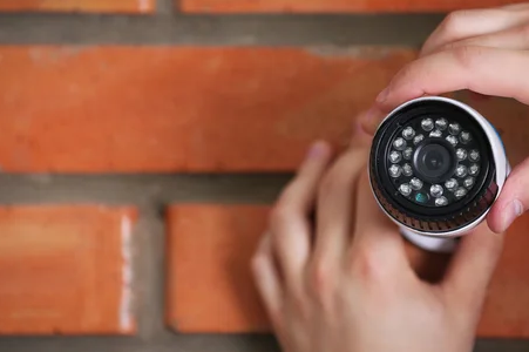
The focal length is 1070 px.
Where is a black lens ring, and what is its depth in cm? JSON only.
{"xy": [387, 147], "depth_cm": 48.4}
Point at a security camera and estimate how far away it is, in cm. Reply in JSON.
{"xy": [436, 170], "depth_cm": 48.0}
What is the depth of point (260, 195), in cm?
62.4
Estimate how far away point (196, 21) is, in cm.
61.6
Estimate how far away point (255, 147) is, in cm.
61.6
